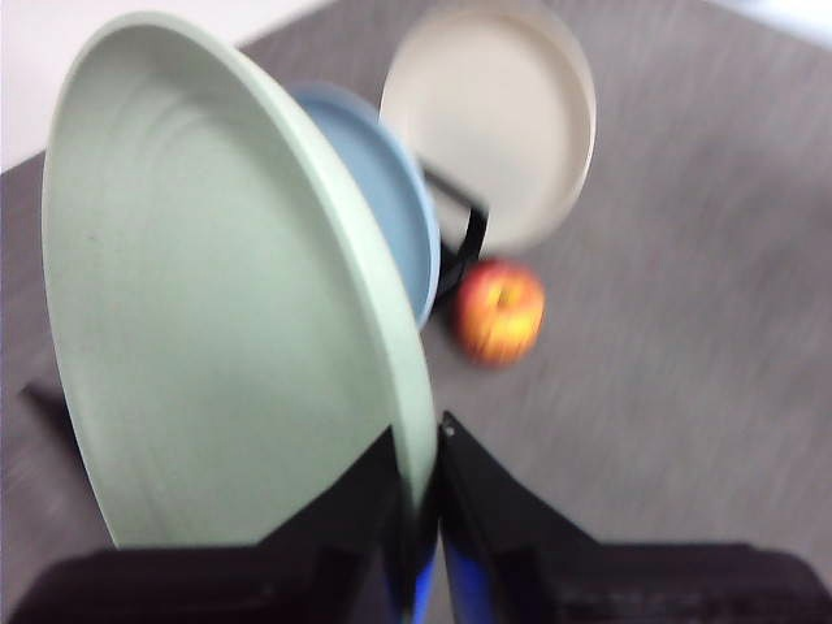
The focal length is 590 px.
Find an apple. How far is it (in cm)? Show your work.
Pixel: (501, 298)
Opposite edges: (488, 364), (508, 261)
Span in pixels = sqrt((508 - 488)**2 + (364 - 261)**2) = 105 px
True span ~ 8.1 cm
Depth = focal length * true span / span in pixels = 590 * 8.1 / 105 = 45.5 cm
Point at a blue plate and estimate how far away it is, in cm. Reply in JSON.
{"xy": [388, 176], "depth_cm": 38.2}
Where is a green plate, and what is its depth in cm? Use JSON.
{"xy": [238, 347], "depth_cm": 17.4}
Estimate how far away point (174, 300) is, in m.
0.19
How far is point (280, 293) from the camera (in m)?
0.16
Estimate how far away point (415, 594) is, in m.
0.11
